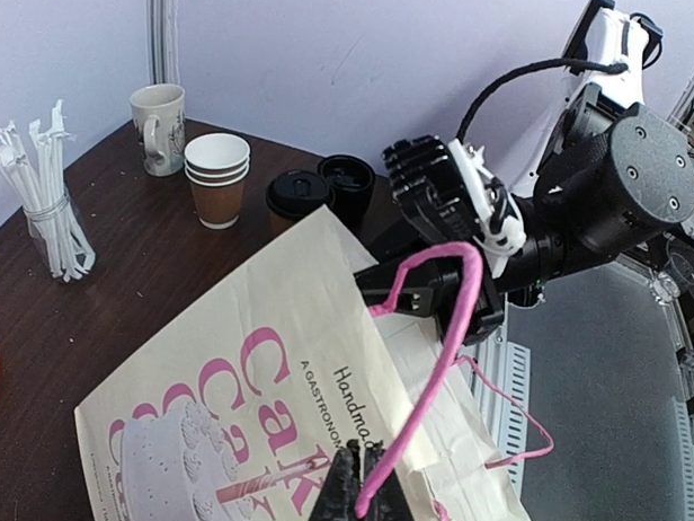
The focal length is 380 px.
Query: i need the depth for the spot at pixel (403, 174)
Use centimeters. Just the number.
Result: 13.4
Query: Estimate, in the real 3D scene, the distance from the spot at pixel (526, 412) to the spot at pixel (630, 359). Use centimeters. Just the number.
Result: 27.0
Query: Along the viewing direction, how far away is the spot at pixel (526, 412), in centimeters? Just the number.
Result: 42.0
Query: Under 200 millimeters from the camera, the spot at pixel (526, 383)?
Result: no
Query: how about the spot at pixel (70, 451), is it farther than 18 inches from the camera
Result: no
